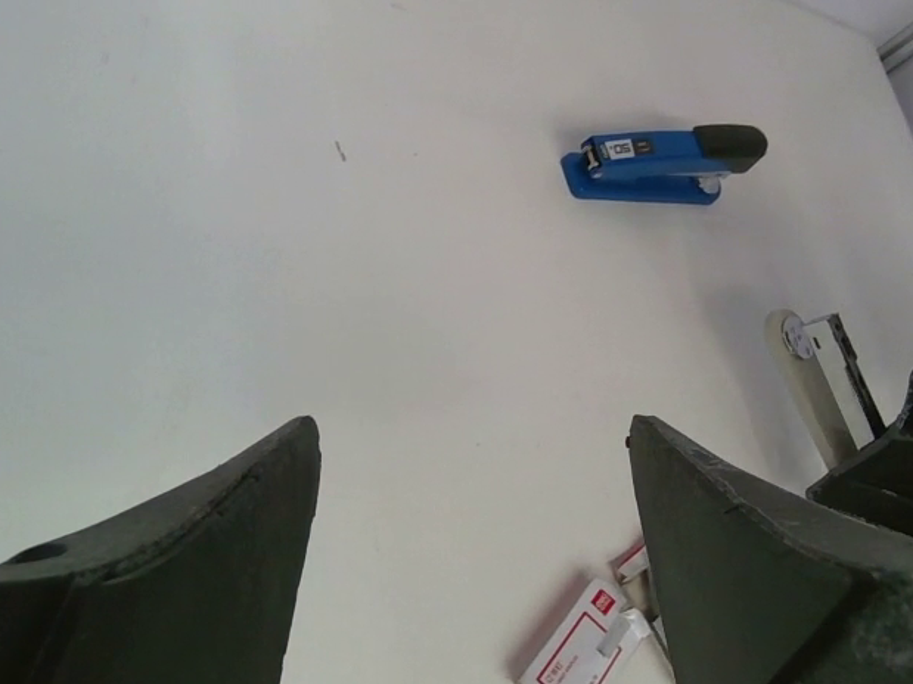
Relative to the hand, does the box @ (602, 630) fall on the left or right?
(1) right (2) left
1
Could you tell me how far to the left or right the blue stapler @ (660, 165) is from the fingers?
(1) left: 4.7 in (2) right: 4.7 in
2
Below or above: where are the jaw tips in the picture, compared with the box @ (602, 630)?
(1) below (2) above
2
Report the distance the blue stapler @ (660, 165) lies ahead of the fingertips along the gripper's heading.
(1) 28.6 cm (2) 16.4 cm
1
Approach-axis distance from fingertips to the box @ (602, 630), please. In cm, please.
1.3 cm
